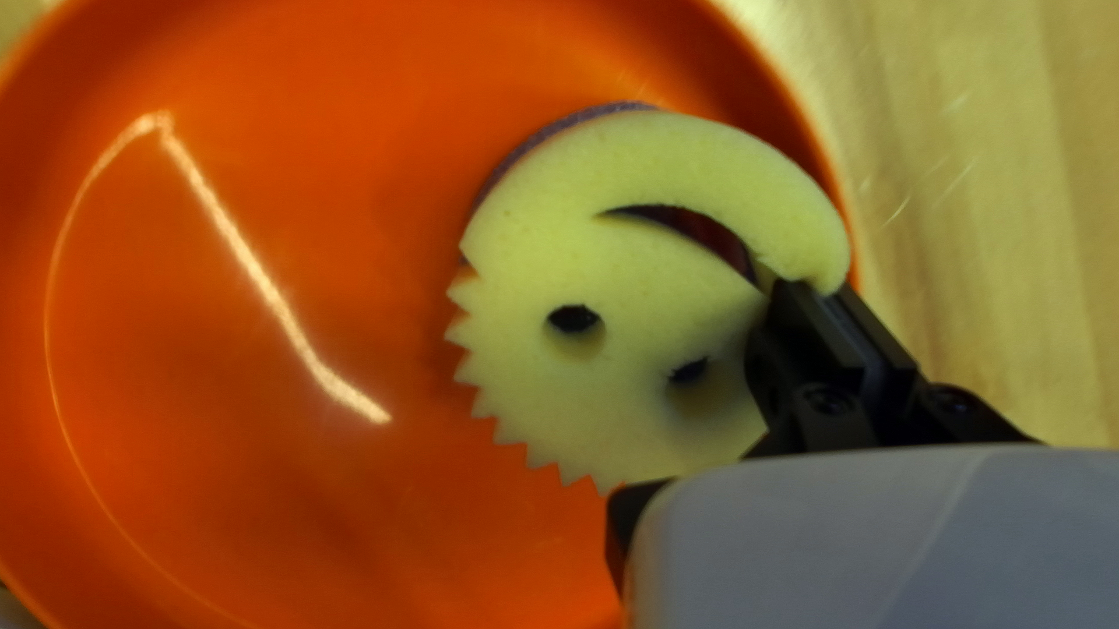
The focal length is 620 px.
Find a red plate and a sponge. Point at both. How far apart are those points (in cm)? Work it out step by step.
Red plate: pixel (233, 138), depth: about 16.0 cm
Sponge: pixel (641, 292), depth: about 14.8 cm
Gap across the image: about 11.1 cm
Depth gap = 16.0 - 14.8 = 1.2 cm
Straight-line distance = sqrt(gap across the image^2 + depth gap^2) = sqrt(11.1^2 + 1.2^2) = 11.2 cm
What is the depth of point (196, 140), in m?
0.158
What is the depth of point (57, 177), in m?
0.152
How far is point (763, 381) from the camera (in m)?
0.139
